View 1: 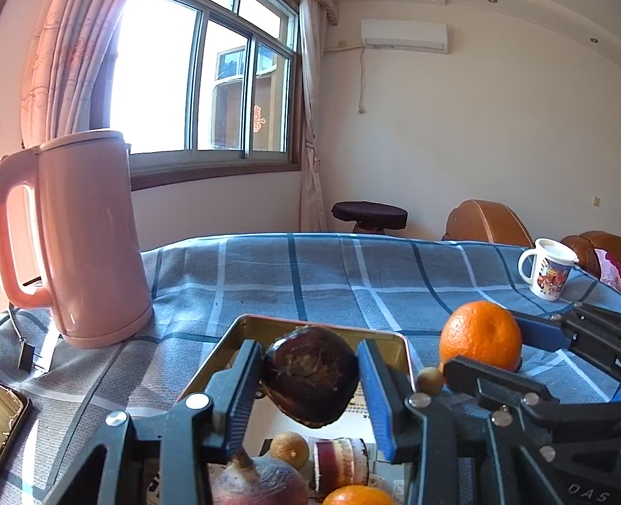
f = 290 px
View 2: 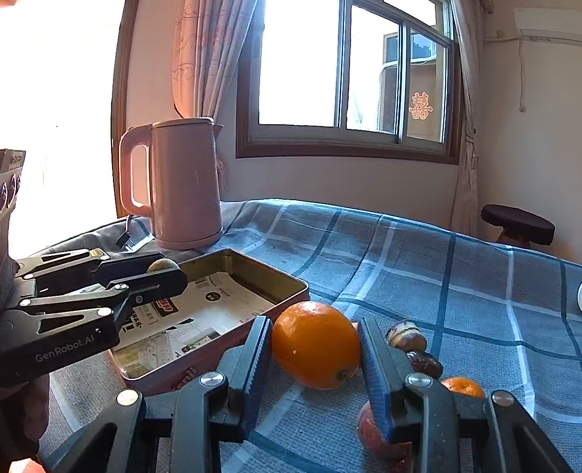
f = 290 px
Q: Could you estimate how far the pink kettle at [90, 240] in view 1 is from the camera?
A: 8.9 inches
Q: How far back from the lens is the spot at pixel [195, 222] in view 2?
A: 19.6 inches
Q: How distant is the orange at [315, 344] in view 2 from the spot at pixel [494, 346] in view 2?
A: 10.7 inches
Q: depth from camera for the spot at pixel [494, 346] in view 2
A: 9.6 inches
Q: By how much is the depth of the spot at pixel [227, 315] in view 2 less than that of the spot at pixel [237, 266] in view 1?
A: 3.0 inches
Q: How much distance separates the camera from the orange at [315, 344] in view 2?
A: 3.9 inches
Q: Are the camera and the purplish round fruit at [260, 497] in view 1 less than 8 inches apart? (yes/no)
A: yes
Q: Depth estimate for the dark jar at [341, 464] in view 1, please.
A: 4.9 inches
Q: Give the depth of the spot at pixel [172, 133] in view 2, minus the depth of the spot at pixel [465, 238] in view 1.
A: -44.1 inches
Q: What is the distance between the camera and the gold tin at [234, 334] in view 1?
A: 9.1 inches
